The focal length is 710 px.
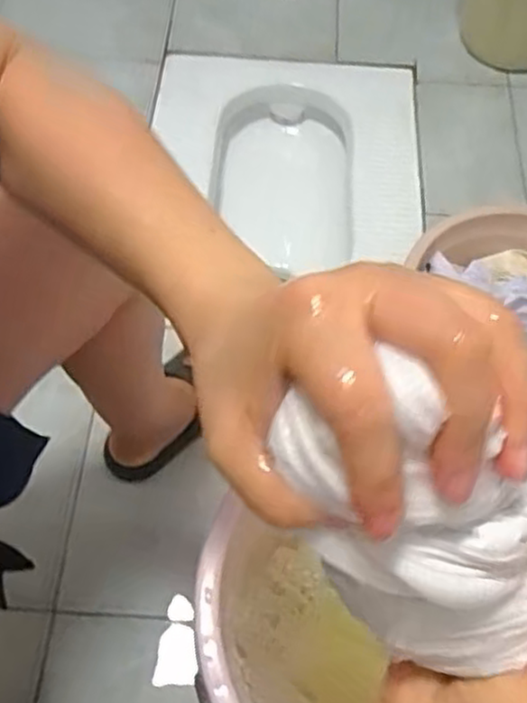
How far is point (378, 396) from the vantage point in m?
0.191

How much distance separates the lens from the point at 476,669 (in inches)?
9.89

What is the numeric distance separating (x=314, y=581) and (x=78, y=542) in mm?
368

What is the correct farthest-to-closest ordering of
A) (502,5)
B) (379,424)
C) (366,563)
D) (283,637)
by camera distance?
(502,5)
(283,637)
(366,563)
(379,424)

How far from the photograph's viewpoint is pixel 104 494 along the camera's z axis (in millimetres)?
853

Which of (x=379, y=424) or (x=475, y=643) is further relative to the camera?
(x=475, y=643)

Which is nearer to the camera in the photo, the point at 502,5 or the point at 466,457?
the point at 466,457

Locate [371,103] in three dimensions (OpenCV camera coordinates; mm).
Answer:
(191, -433, 1232)

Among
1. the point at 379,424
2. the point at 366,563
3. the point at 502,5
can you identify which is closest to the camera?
the point at 379,424

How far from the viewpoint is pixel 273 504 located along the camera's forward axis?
0.733 feet

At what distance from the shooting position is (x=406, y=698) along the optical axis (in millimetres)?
270

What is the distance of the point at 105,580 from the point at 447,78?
1.023 meters

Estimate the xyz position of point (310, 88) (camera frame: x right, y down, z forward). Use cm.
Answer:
(8.7, -46.5, 125.5)

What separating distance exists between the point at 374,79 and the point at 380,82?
0.011 m

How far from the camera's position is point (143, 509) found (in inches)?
33.20

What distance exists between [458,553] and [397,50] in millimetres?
1364

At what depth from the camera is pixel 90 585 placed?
805 millimetres

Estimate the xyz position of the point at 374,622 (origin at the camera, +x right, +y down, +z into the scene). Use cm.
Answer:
(4.1, 9.9, 25.6)

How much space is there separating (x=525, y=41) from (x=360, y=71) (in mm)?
297

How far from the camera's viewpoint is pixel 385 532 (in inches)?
8.17

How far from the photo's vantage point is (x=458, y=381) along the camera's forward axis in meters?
0.193

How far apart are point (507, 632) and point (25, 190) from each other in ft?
0.918

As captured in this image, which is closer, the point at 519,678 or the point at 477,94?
the point at 519,678
